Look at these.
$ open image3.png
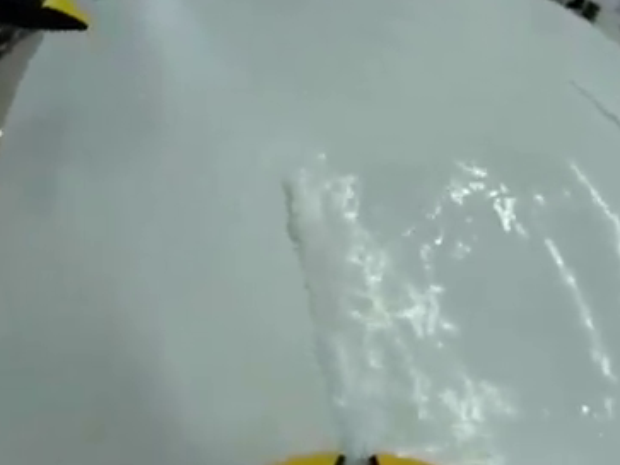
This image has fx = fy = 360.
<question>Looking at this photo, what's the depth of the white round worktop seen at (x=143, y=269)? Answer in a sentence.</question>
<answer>It's about 16.2 cm away.</answer>
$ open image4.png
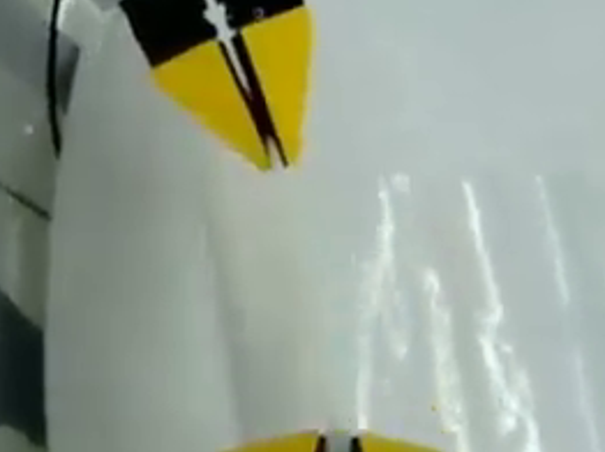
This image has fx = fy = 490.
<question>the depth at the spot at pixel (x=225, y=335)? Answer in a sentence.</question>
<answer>It's about 20.6 cm away.</answer>
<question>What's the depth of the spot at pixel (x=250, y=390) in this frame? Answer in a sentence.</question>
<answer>That's 19.5 cm.</answer>
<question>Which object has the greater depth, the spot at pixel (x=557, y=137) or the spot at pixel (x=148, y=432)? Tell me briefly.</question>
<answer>The spot at pixel (x=557, y=137), I'd say.</answer>
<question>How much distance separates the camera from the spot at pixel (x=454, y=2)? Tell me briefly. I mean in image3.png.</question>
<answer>Roughly 45.5 cm from the viewpoint.</answer>
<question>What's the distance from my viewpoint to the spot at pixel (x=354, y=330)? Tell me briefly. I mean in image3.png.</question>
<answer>About 14.4 cm.</answer>
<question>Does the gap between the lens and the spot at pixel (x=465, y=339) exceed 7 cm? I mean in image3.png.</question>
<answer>Yes</answer>
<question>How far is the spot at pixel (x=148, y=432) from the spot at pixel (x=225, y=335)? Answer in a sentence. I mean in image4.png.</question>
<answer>That's roughly 5.5 cm.</answer>
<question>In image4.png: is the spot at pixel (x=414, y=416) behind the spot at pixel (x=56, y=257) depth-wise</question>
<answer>No</answer>
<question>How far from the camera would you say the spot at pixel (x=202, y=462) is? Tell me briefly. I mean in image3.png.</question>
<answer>Close to 11.1 cm.</answer>
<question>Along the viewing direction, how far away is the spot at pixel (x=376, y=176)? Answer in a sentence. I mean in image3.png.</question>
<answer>That's 19.7 cm.</answer>
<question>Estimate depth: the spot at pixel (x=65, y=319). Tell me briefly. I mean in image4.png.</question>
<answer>Roughly 21.2 cm from the viewpoint.</answer>
